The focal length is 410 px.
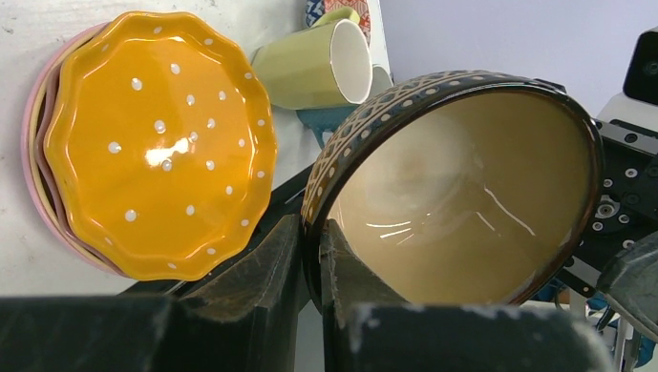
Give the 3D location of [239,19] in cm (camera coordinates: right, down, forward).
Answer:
(-9.4, -17.5, 42.8)

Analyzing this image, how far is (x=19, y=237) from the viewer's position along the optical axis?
265mm

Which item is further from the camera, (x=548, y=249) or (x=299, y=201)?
(x=299, y=201)

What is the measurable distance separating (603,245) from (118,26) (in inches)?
12.37

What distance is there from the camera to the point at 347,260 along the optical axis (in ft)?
0.327

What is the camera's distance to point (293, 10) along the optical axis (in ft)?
1.658

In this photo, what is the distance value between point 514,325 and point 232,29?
44.0 centimetres

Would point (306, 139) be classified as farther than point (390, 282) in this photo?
Yes

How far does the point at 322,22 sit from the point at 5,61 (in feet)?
0.947

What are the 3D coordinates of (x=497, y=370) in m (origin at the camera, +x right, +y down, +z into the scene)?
(0.012, 0.014, 0.031)

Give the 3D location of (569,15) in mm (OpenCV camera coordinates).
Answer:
(381, -269, 644)

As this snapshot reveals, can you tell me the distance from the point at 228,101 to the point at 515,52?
55.8 cm

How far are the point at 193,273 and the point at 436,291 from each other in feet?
0.661

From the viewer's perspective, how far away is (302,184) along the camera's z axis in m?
0.529

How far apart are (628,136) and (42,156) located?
33.7cm

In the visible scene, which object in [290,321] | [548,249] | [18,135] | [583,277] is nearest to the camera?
[290,321]

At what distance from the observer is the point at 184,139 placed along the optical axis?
0.316m

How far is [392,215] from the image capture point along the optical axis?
18.4cm

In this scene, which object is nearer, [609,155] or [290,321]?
[290,321]

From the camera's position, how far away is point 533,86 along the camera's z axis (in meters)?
0.122

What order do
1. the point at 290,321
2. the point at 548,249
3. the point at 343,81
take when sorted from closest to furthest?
1. the point at 290,321
2. the point at 548,249
3. the point at 343,81

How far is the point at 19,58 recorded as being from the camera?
0.262m

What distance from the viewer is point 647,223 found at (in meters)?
0.215
